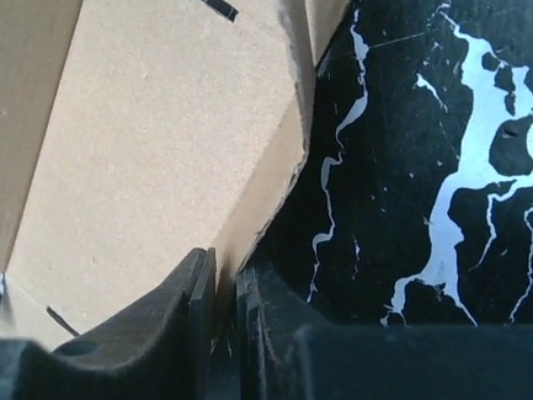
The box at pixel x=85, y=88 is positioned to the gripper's left.
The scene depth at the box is 19.0 cm.
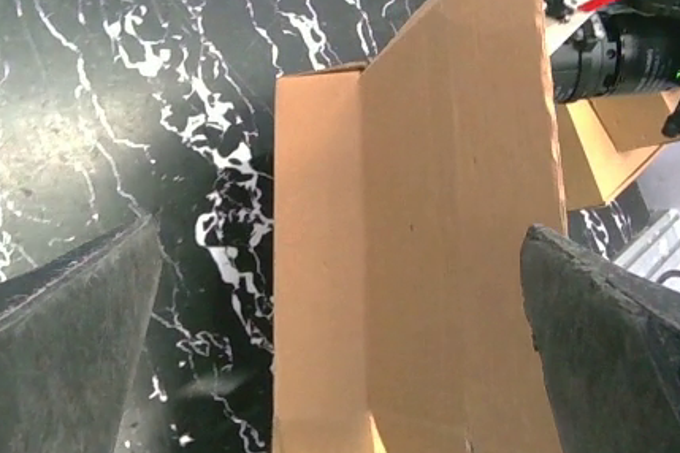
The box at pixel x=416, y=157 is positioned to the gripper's right.
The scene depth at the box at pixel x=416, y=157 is 26.7 cm.
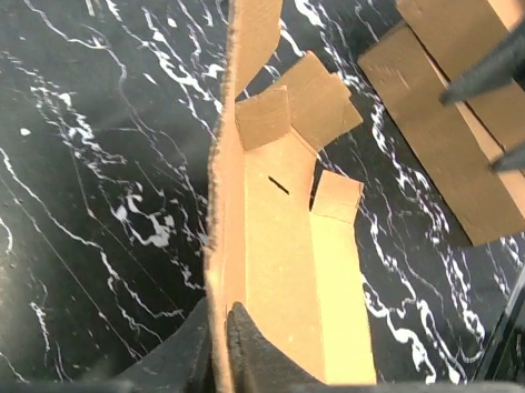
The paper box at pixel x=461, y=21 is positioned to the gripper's right.
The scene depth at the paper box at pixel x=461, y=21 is 39.6 cm.
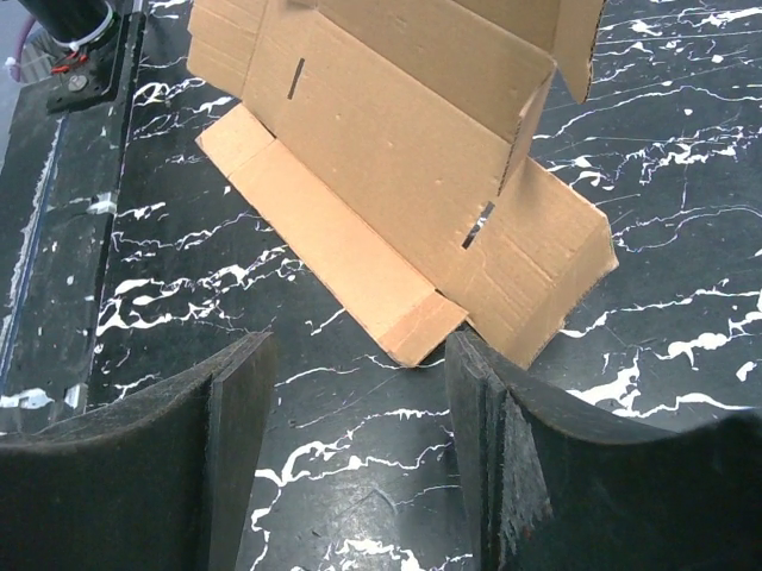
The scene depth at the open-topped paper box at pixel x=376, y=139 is 28.4 cm.
